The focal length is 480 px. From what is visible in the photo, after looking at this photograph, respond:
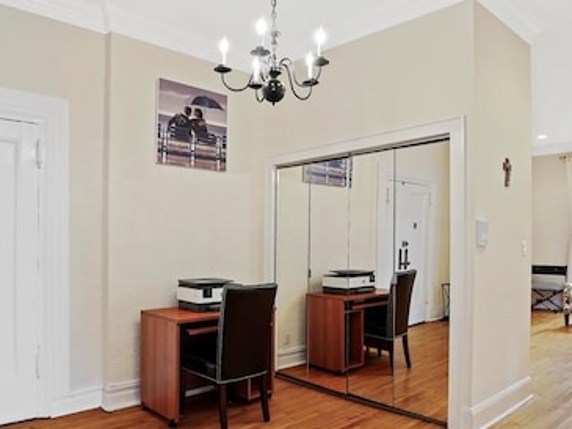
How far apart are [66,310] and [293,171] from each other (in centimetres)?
233

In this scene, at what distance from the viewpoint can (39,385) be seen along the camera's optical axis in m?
3.30

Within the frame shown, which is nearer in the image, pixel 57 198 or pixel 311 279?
pixel 57 198

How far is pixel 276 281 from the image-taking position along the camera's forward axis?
181 inches

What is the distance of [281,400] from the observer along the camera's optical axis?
3.86 m

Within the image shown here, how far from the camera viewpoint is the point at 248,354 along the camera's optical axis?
3.31 meters

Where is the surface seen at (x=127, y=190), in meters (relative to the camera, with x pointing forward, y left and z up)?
(3.71, 1.24, 0.18)

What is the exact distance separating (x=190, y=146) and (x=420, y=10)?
207cm

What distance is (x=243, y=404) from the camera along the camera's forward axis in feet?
12.3

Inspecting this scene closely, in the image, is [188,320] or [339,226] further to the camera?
[339,226]

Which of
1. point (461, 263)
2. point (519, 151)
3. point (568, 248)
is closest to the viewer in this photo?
point (461, 263)

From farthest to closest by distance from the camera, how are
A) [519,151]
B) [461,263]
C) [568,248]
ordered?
1. [568,248]
2. [519,151]
3. [461,263]

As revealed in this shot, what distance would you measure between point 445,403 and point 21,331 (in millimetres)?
3012

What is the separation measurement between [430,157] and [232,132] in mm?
1819

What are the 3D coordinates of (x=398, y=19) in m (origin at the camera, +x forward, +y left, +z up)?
(3.64, -0.83, 1.43)

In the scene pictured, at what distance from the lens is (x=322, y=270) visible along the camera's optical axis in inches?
174

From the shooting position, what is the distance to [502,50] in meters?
3.63

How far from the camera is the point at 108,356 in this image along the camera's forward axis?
3.57m

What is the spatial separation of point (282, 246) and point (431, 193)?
5.27 feet

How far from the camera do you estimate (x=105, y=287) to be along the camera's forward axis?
3.60m

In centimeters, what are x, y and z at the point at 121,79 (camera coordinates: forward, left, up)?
(372, 128, 105)

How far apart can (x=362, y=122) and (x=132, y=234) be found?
203cm

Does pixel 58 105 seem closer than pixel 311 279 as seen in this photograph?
Yes
